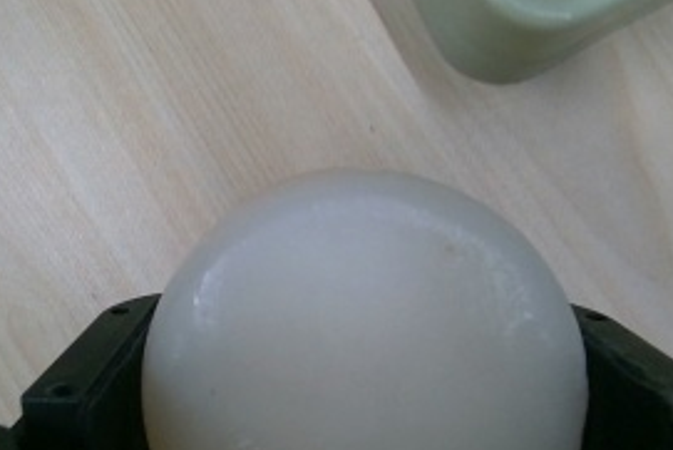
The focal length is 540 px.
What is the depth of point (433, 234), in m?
0.072
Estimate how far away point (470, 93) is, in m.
0.152
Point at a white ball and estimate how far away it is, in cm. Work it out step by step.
Pixel: (366, 384)
Edge pixels: (145, 379), (584, 379)
Size in pixels = 584 - 145 = 439 px
Physical size: about 6.4 cm
Depth = focal length * physical size / size in pixels = 540 * 6.4 / 439 = 7.9 cm
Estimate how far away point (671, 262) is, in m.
0.153
